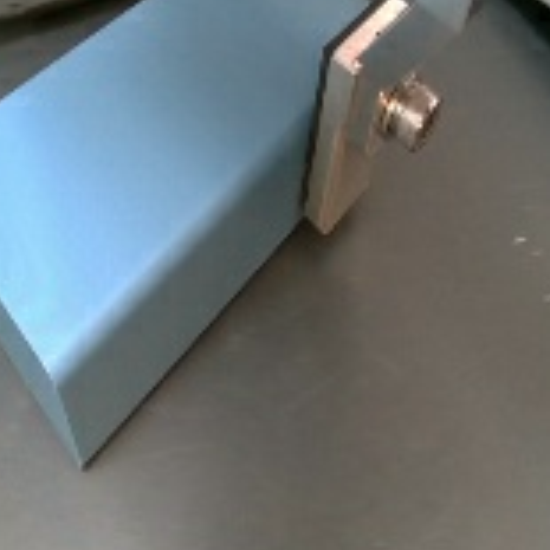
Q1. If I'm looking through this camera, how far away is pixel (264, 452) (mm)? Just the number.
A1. 117

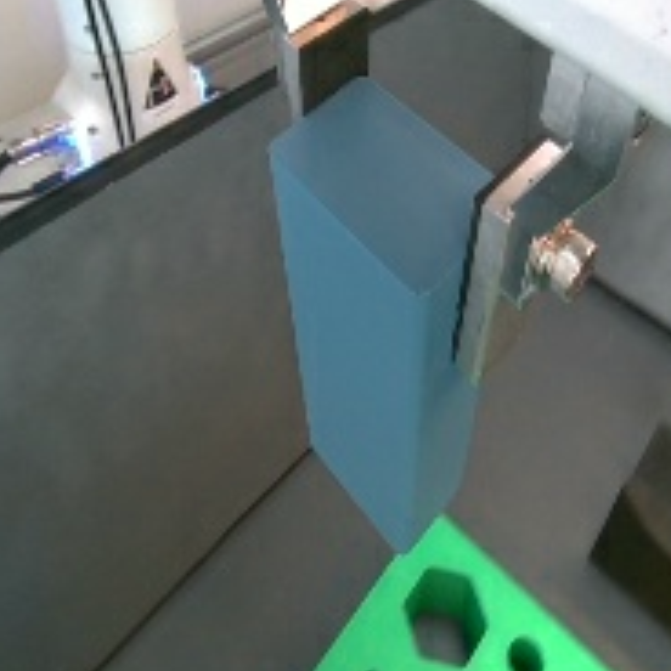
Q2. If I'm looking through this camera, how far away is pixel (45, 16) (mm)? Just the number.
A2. 752

